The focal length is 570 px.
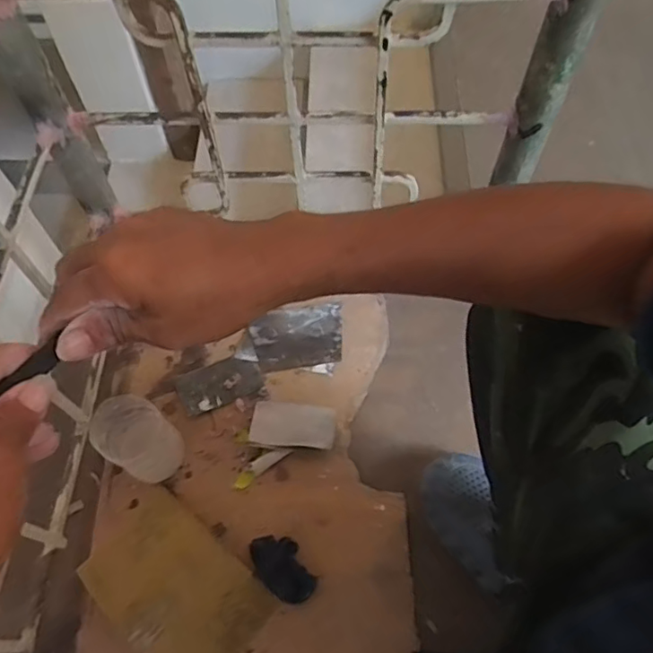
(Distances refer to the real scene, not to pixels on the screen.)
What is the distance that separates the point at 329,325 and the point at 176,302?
591 mm

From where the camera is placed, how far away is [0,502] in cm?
24.5

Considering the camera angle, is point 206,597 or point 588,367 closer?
point 588,367

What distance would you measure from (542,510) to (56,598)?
599 millimetres

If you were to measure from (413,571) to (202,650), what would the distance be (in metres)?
0.267

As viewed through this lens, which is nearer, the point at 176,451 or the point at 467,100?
the point at 176,451

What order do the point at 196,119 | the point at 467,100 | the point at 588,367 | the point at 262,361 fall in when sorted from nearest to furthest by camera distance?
the point at 588,367 < the point at 196,119 < the point at 262,361 < the point at 467,100

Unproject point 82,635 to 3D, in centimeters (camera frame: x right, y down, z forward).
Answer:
(-29.1, 36.9, 68.0)

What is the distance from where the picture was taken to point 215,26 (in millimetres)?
1496

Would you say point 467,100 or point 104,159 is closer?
point 467,100

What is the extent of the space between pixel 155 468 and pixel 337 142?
770 mm

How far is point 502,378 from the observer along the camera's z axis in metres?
0.405

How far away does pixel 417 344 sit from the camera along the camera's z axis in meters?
0.876

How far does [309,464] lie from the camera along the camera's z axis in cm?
77.2

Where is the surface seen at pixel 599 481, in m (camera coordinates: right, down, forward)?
(0.192, 0.109, 0.400)

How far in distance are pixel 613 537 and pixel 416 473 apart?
1.139 feet

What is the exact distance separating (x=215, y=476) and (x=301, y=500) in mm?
120

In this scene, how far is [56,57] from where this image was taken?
143.4cm

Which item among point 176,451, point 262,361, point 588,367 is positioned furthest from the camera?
point 262,361

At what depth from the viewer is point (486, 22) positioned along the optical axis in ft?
3.327

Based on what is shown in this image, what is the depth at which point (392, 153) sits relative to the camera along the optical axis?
51.17 inches

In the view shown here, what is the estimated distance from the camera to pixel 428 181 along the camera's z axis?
1287 millimetres

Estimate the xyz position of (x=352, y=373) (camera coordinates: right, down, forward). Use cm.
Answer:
(3.8, 6.9, 83.7)
